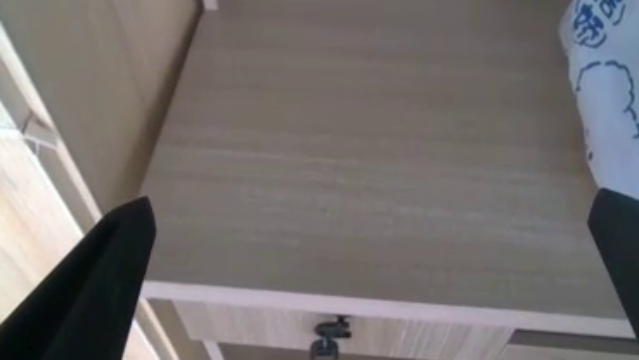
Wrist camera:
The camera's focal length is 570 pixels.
Estimate the distance between the camera and point 288,73.
21.8 in
Estimate the distance between the camera and point 187,18.
23.2 in
Estimate the distance between the camera and point 433,11.
24.4 in
Estimate the distance between the camera and point 184,2.
22.6 in
Estimate the distance between the camera and point 328,282.
16.2 in
Estimate the distance between the camera and point 506,246.
17.1 in
